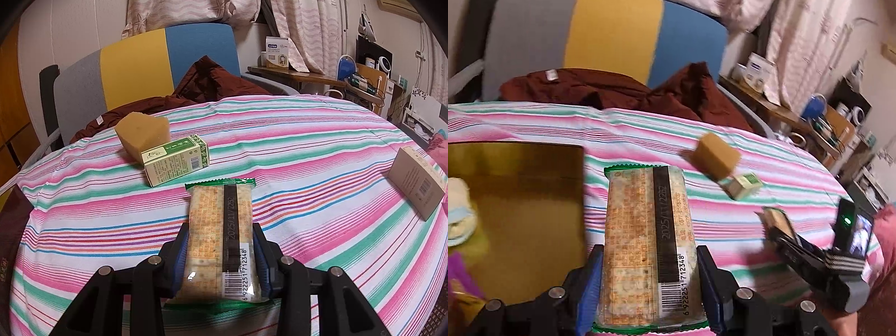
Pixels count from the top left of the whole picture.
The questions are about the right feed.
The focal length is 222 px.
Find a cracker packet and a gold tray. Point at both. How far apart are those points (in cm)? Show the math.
Cracker packet: pixel (647, 247), depth ≈ 10.9 cm
Gold tray: pixel (535, 200), depth ≈ 23.7 cm
Difference in the image plane ≈ 13.4 cm
Depth difference = 23.7 - 10.9 = 12.8 cm
Total distance = √(difference in the image plane² + depth difference²) = √(13.4² + 12.8²) = 18.5 cm
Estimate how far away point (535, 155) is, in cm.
23.7
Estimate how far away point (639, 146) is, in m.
0.36
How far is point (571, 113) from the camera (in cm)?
39.2
